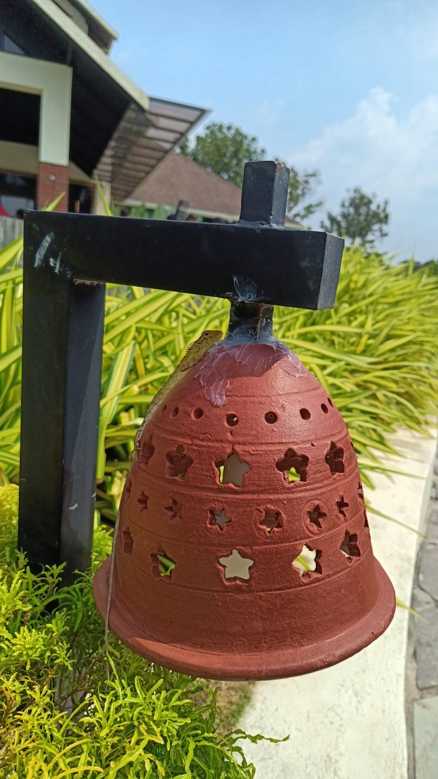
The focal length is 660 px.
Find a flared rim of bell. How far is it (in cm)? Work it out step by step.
Position in the image: (247, 660)
Edges: (117, 636), (378, 636)
Span in pixels = 378 - 117 = 261 px
Physical span ≈ 16.9 cm
Depth = focal length × physical span / span in pixels = 660 × 16.9 / 261 = 42.7 cm
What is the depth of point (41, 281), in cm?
56.0
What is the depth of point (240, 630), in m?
0.43
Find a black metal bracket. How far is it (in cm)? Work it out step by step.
Position in the image: (81, 330)
Edges: (19, 542), (274, 165)
Span in pixels = √((274 - 19)² + (542 - 165)²) = 455 px
Physical span ≈ 37.4 cm
Depth = focal length × physical span / span in pixels = 660 × 37.4 / 455 = 54.3 cm
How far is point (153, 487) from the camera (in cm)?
45.5
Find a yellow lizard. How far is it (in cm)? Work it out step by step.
Position in the image: (179, 372)
Edges: (134, 448), (213, 330)
Span in pixels = √((213 - 134)² + (448 - 330)²) = 142 px
Physical span ≈ 10.4 cm
Depth = focal length × physical span / span in pixels = 660 × 10.4 / 142 = 48.3 cm
